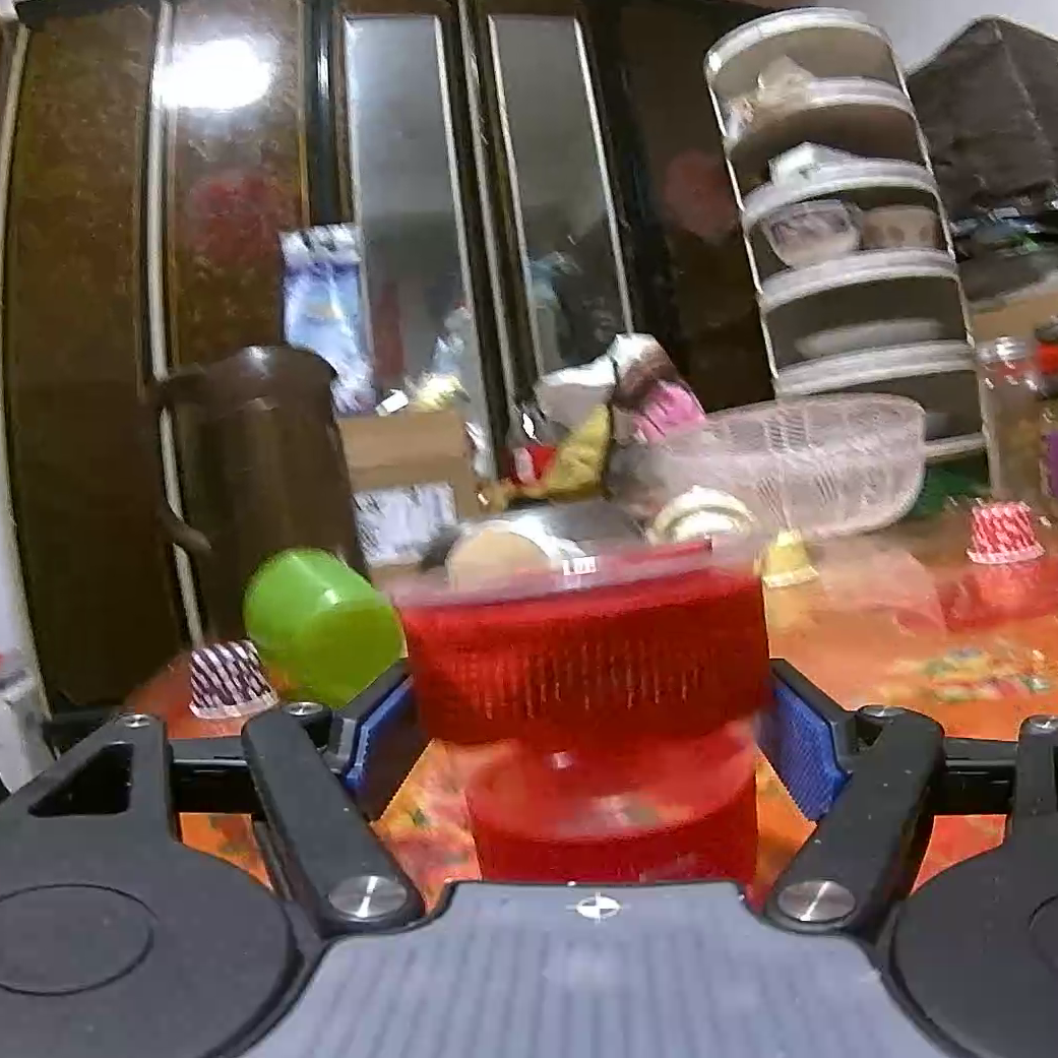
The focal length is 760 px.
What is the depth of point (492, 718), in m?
0.11
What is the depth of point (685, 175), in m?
1.52
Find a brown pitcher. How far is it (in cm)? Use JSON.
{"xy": [254, 423], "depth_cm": 61.4}
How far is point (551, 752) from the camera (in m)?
0.11
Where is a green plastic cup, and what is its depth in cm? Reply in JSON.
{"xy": [327, 633], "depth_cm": 33.3}
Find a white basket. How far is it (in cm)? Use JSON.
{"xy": [824, 469], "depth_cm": 53.6}
